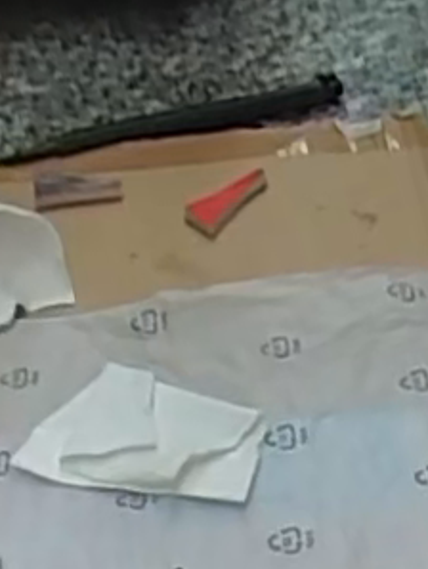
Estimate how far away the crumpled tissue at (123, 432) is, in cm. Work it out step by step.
Edge pixels: (38, 424), (253, 478)
Real size ≈ 6.5 cm
Size in the image = √((253 − 38)² + (478 − 424)²) = 222 px
Focal length ≈ 1220 px
Depth = focal length × real size / size in the image = 1220 × 6.5 / 222 = 35.7 cm
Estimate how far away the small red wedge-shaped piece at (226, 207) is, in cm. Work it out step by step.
Edge pixels: (196, 231), (261, 168)
Real size ≈ 3.2 cm
Size in the image = √((261 − 196)² + (231 − 168)²) = 91 px
Depth = focal length × real size / size in the image = 1220 × 3.2 / 91 = 42.9 cm
